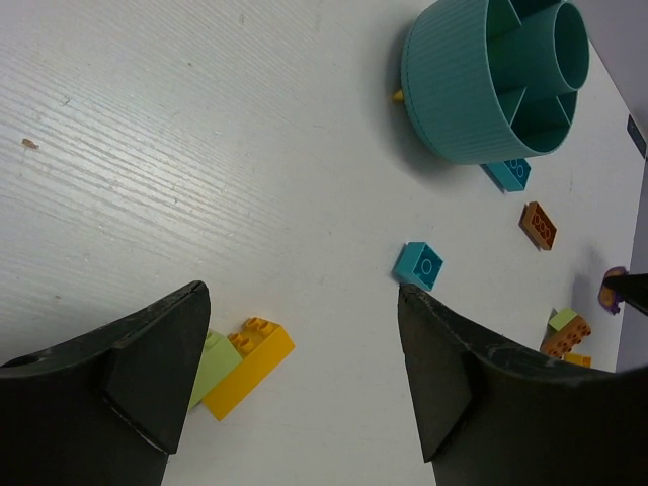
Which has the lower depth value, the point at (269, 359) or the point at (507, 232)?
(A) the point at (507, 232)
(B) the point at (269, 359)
(B) the point at (269, 359)
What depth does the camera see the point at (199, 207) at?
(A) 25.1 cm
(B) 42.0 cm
(A) 25.1 cm
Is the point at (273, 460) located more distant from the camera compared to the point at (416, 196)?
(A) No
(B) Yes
(A) No
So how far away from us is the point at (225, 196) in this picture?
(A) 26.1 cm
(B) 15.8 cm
(A) 26.1 cm
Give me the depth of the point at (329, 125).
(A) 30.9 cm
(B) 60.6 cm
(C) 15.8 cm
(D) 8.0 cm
(A) 30.9 cm
